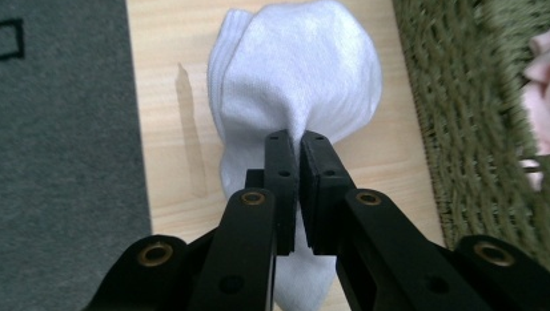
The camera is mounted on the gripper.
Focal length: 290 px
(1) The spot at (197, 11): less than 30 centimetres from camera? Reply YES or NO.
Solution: YES.
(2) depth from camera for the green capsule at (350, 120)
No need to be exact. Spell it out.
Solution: Not in view.
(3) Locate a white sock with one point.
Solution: (298, 81)
